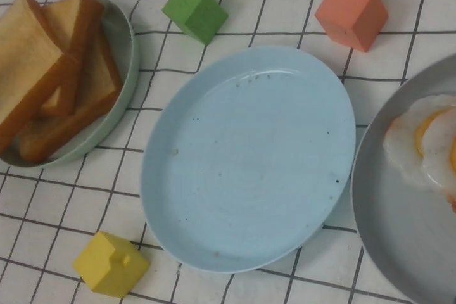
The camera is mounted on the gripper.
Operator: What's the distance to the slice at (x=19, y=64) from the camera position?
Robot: The camera is 0.50 meters from the slice at (x=19, y=64).
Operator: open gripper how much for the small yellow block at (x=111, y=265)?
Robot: 0.05 meters, roughly.
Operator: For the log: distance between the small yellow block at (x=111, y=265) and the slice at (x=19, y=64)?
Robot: Just about 0.21 meters.
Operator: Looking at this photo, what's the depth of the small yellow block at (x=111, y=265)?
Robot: Its depth is about 0.43 meters.
